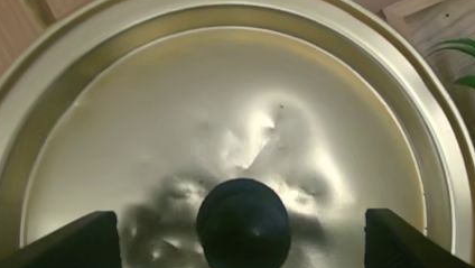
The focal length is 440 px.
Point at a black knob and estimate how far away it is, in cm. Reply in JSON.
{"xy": [241, 222], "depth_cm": 12.2}
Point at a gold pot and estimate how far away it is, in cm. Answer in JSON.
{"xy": [192, 80], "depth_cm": 14.4}
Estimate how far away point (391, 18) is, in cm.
21.0
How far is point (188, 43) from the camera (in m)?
0.146
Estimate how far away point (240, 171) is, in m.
0.138
